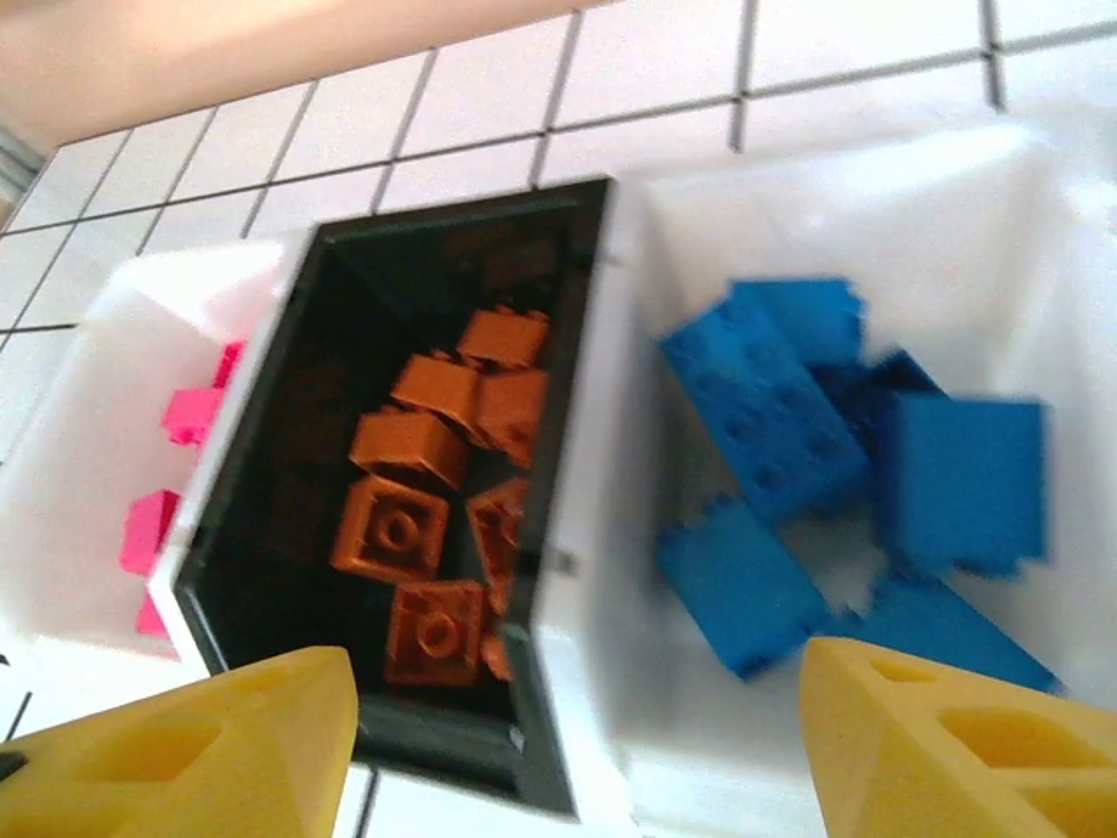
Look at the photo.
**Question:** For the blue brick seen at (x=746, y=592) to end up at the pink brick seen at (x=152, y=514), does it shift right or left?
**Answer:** left

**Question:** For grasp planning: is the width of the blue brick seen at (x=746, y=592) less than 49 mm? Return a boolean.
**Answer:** True

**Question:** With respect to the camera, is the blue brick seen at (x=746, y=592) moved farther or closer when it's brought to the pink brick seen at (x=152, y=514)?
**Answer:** farther

